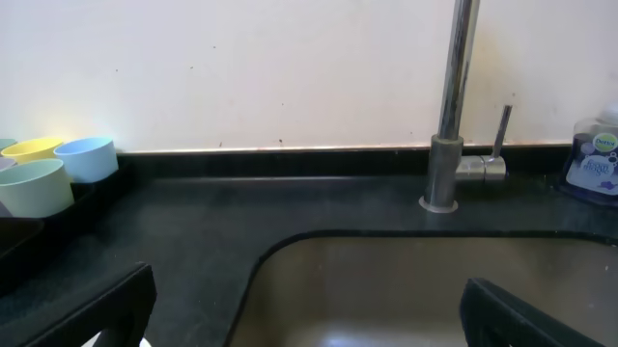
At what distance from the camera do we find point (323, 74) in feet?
1.588

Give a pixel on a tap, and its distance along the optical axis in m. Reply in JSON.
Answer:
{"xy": [446, 145], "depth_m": 0.396}

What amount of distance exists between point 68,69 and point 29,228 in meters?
0.273

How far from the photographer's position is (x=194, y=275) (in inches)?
13.25

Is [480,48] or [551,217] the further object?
[480,48]

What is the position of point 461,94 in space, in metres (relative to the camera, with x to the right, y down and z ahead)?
(0.185, -0.099, 0.380)

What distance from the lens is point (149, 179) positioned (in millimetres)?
544

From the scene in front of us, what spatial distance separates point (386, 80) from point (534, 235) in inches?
11.26

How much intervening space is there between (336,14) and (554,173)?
42.8 cm

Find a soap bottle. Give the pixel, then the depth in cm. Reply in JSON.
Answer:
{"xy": [594, 158], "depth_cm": 43.5}

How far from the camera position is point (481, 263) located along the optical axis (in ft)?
1.254

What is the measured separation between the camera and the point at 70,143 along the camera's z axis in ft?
1.568

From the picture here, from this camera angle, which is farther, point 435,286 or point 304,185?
point 304,185

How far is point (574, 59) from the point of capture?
0.466 meters

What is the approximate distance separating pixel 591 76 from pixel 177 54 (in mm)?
630

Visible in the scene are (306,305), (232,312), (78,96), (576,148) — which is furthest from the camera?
(78,96)

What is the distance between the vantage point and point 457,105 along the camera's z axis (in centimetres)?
38.4

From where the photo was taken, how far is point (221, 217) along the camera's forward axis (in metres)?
0.430

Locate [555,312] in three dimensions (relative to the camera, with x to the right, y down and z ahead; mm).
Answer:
(304, 167, 384)
